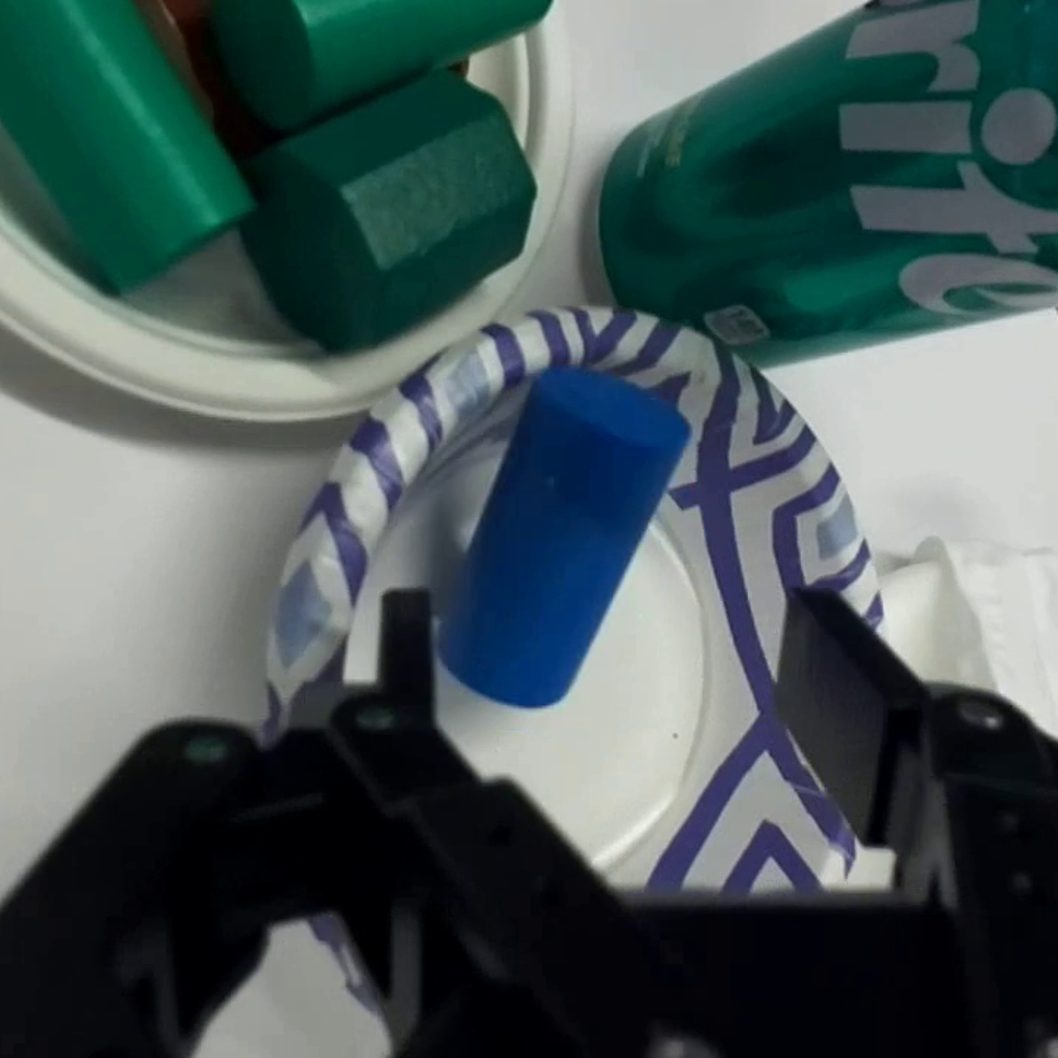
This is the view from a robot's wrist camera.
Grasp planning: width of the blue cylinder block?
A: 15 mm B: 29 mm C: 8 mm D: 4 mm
B
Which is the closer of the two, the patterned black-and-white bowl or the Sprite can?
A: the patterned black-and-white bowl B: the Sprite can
B
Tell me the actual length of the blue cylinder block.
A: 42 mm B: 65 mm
B
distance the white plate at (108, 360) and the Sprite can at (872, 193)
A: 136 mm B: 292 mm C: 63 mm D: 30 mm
A
